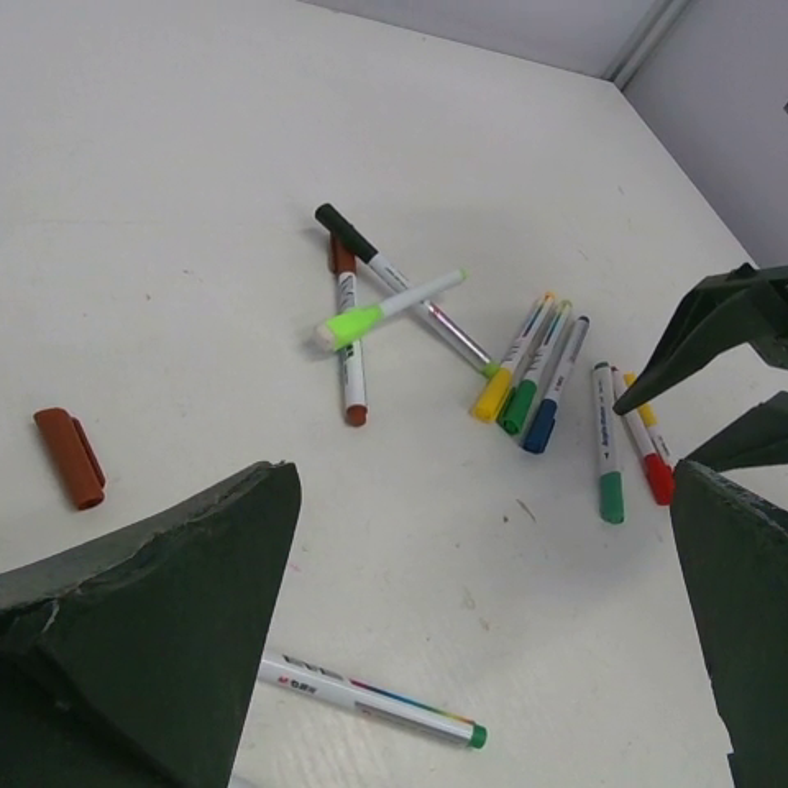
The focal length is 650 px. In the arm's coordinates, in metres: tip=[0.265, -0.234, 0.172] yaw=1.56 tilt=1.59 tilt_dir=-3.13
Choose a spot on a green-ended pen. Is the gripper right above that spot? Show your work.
Green-ended pen: at (514, 417)
Where the gripper would land: (291, 665)
Gap right in the picture: about 0.096 m
Gap up in the picture: about 0.156 m
Picture right, in the arm's axes = (cos(yaw), sin(yaw)) = (cos(1.56), sin(1.56)) = (0.011, 1.000)
Picture up, in the arm's axes = (-sin(yaw), cos(yaw)) = (-1.000, 0.011)
Move = gap right * picture right + gap up * picture up = 0.096 * (0.011, 1.000) + 0.156 * (-1.000, 0.011) = (-0.155, 0.098) m
Goal = tip + move = (0.265, -0.234) + (-0.155, 0.098) = (0.110, -0.136) m
Distance to move = sqrt((-0.155)^2 + 0.098^2) = 0.183 m
Lined up (within 0.02 m)? 0.183 >= 0.02, so no
